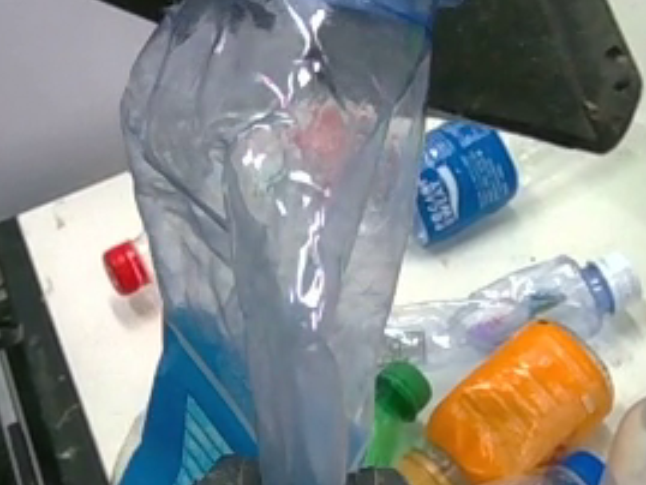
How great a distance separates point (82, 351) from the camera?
66.5 centimetres

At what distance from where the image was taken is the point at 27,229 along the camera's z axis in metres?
0.77

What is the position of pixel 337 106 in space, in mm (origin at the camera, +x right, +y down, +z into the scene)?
(2, -15, 119)

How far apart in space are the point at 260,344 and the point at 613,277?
19.24 inches

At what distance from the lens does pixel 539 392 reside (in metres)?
0.51

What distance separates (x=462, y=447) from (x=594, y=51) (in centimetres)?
36.9

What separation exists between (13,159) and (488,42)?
693mm

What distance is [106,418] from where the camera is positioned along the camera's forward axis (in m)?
0.62

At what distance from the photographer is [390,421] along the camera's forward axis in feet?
1.76

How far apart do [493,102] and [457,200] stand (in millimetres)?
488

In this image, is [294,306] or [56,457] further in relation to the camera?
[56,457]

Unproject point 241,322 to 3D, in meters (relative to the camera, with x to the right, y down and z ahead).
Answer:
(-0.009, 0.010, 0.121)

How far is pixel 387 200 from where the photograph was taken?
0.400ft

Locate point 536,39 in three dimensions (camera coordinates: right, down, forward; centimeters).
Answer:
(3.3, -3.1, 16.6)

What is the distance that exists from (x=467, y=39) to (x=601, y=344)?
0.45 meters

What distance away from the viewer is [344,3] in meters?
0.12

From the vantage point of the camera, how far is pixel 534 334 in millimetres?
530

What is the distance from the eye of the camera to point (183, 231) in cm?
12.8
